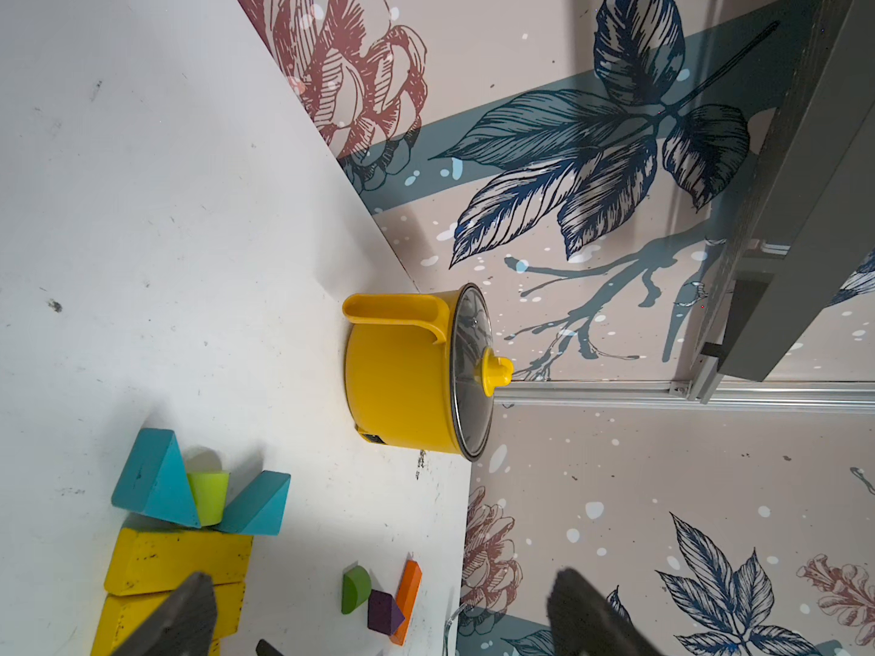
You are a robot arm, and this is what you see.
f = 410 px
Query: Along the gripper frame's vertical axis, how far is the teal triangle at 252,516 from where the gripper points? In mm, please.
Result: Move 127 mm down.
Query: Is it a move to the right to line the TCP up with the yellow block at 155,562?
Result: no
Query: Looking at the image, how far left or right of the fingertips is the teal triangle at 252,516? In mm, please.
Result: Approximately 87 mm to the left.
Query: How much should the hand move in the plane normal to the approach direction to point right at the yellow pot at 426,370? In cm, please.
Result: The in-plane displacement from the gripper axis to the yellow pot at 426,370 amounts to 4.1 cm to the right and 9.2 cm down.
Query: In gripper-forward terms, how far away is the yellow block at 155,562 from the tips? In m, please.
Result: 0.091 m from the fingertips.
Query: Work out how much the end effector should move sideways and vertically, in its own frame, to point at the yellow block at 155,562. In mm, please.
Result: Move 125 mm to the left and 110 mm down.
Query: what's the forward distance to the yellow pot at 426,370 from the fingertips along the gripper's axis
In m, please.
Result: 0.266 m ahead.
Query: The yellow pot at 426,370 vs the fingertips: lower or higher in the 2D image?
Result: In the 2D image, the yellow pot at 426,370 appears higher than the fingertips.
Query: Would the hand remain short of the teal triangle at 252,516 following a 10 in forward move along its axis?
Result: no
